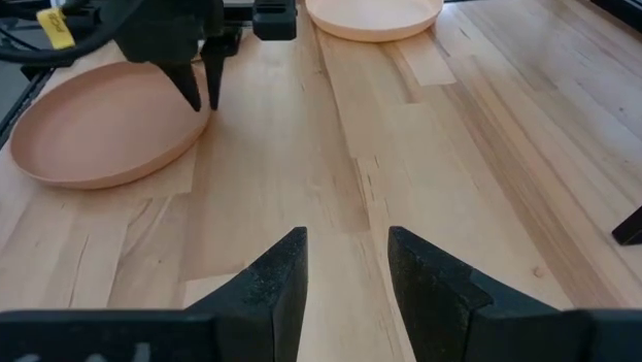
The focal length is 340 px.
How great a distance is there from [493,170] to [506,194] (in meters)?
0.025

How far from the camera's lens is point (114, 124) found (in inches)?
13.06

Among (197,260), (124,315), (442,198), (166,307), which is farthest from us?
(442,198)

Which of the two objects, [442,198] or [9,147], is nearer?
[442,198]

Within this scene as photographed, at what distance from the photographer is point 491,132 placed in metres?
0.302

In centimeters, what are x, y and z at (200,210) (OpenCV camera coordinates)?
(-9.4, 2.3, 25.9)

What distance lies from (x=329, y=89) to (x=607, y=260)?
0.271 metres

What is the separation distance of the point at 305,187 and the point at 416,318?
193mm

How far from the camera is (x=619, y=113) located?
31.1 centimetres

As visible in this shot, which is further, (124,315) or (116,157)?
(116,157)

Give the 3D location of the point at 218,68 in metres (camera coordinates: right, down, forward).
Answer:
(-0.091, -0.101, 0.298)

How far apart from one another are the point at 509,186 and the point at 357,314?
0.159 meters

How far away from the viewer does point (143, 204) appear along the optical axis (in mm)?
265

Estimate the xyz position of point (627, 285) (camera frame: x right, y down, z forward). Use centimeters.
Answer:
(19.2, 6.5, 20.8)

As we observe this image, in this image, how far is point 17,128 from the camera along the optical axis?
0.306 m

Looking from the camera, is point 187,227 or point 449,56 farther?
point 449,56

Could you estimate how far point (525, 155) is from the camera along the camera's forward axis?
0.282 meters

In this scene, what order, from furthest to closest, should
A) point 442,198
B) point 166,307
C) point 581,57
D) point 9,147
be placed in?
point 581,57 > point 9,147 > point 442,198 > point 166,307

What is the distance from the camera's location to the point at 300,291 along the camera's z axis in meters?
0.087

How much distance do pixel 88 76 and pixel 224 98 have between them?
0.521ft

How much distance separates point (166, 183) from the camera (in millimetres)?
279

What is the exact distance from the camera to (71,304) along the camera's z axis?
0.215m

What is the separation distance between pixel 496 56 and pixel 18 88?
555 millimetres
